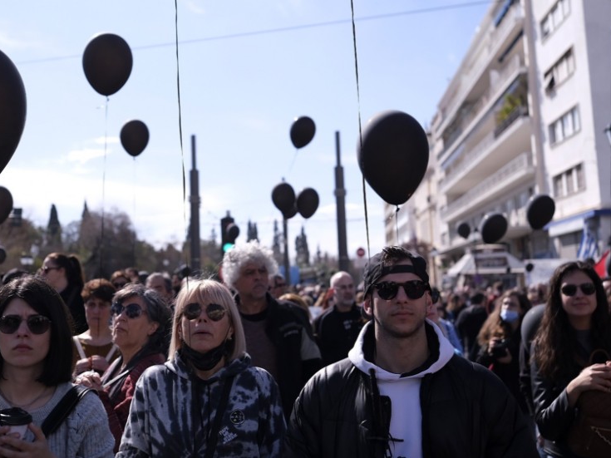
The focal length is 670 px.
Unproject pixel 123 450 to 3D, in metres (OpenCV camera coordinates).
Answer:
(-0.74, 0.90, 2.68)

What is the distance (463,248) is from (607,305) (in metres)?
46.9

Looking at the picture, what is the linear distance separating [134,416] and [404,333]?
1.16 metres

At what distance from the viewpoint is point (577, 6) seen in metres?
25.8

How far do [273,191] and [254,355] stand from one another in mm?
8399

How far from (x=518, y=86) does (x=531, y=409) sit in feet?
104

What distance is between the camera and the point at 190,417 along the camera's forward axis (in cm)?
268

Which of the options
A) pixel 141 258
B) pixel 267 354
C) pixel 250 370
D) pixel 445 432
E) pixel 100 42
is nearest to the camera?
pixel 445 432

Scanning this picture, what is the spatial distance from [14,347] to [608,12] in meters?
26.6

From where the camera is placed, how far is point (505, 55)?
36168 mm

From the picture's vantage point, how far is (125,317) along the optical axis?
3806mm

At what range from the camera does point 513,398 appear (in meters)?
2.46

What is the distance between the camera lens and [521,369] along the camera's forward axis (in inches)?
158

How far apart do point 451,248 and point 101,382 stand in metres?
49.4

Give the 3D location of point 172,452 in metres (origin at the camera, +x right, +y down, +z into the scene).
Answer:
(-0.53, 0.89, 2.63)

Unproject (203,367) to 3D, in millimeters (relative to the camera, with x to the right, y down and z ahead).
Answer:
(-438, 594, 2840)

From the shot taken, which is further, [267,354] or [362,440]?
[267,354]

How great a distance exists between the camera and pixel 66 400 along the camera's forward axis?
2.46 metres

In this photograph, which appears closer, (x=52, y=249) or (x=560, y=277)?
(x=560, y=277)

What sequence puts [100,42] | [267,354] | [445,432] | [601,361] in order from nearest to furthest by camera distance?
1. [445,432]
2. [601,361]
3. [267,354]
4. [100,42]

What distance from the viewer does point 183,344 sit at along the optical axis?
2957mm

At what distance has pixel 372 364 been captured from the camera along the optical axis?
97.9 inches

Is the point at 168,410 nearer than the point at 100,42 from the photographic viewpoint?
Yes
